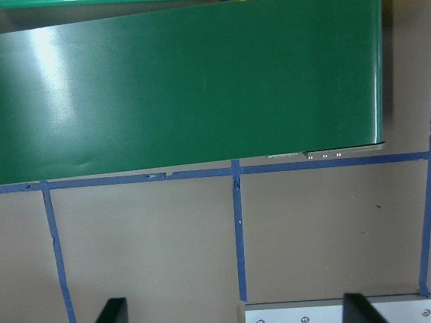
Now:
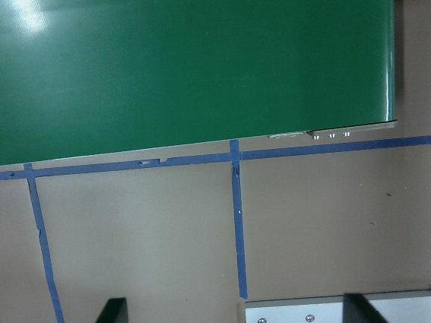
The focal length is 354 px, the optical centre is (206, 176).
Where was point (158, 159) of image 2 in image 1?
[164, 173]
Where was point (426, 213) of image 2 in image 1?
[414, 224]
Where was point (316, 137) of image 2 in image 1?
[310, 157]
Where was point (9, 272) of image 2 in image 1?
[25, 276]
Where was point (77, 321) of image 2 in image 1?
[88, 322]
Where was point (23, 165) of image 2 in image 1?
[37, 181]
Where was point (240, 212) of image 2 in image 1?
[240, 222]
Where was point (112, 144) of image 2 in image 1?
[123, 163]
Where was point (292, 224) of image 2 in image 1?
[288, 233]
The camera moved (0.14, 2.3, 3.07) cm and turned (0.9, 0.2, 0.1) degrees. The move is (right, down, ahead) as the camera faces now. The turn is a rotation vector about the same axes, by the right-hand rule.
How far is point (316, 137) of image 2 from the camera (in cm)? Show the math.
In image 1: (310, 157)
Lens distortion: small
Corrected for the turn = (310, 157) rotated by (-0.9, -0.2, -0.1) degrees = (309, 162)
Shift in y = 162 − 137 = 25 px
Pixels from centre = 162 − 176 = -14 px
Depth = (focal length × move down − pixels from centre × move ahead) / shift = (354 × 2.3 − (-14) × 3.07) / 25 = (814.2 − (-42.98)) / 25 = 857.18 / 25 = 34.3 cm
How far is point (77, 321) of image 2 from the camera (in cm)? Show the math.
In image 1: (88, 322)
Lens distortion: small
Corrected for the turn = (88, 322) rotated by (-0.9, -0.2, -0.1) degrees = (86, 329)
Shift in x = 86 − 77 = 9 px, too small to triangulate
Estimated depth ≈ 47.1 cm
